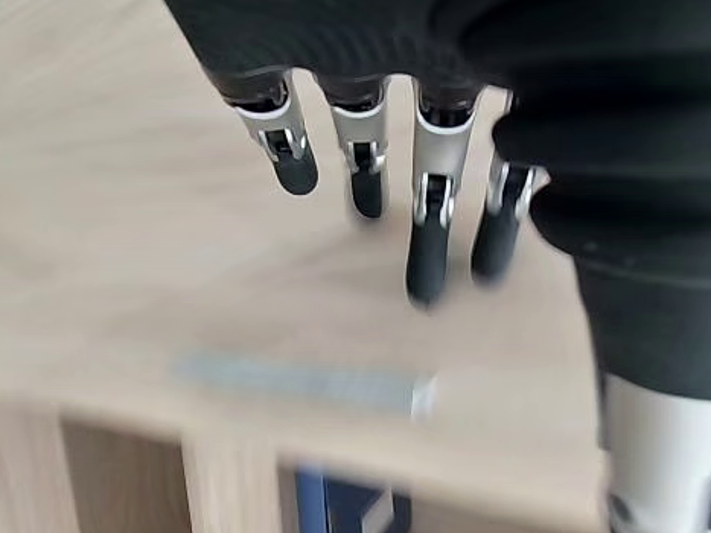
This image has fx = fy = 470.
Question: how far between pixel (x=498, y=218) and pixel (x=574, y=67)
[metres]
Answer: 0.099

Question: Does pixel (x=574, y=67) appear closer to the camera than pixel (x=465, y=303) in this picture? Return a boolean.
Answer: True

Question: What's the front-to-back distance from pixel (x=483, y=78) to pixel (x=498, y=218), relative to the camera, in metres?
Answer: 0.082

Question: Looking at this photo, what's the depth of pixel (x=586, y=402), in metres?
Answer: 0.188

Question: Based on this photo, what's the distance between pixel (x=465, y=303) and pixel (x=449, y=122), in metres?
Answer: 0.095

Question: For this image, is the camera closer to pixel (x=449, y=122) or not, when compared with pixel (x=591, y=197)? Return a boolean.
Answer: False

